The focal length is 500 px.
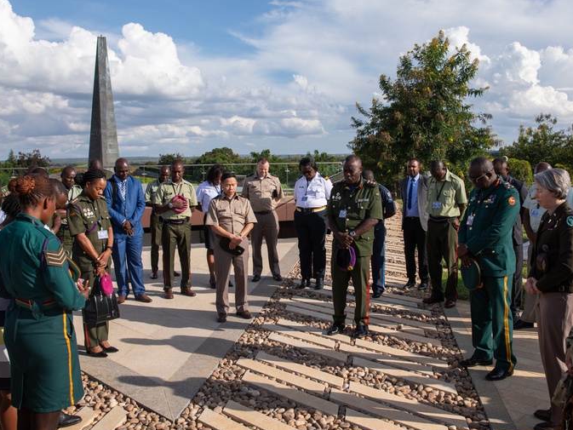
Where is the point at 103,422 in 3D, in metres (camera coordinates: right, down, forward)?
(-1.35, 1.54, 3.83)

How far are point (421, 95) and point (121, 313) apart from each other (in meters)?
10.5

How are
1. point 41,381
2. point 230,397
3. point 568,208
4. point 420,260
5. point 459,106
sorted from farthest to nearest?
point 459,106 > point 420,260 > point 230,397 > point 568,208 > point 41,381

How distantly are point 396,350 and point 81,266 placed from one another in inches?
131

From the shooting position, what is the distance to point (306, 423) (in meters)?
3.76

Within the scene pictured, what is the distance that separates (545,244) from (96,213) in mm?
4314

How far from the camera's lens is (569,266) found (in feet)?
11.1

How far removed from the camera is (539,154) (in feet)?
74.6

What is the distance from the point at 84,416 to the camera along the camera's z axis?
3.92m

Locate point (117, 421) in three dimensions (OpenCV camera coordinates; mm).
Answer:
(-1260, 1537, 3843)

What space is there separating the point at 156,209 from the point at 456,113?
9.94 meters

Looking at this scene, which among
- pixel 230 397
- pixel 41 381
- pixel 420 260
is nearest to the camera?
pixel 41 381

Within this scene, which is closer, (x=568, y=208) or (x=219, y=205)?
(x=568, y=208)

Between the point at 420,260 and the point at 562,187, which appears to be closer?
the point at 562,187

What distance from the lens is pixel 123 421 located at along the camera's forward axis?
3844mm

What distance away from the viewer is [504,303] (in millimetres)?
4354

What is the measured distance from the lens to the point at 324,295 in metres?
7.25

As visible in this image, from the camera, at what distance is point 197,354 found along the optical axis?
508 centimetres

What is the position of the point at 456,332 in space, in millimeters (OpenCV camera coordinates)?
(1936, 1332, 5610)

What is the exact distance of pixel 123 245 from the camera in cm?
687

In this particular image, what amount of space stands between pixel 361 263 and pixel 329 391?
1.52 m

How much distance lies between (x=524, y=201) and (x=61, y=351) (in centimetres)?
561

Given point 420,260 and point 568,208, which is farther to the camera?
point 420,260
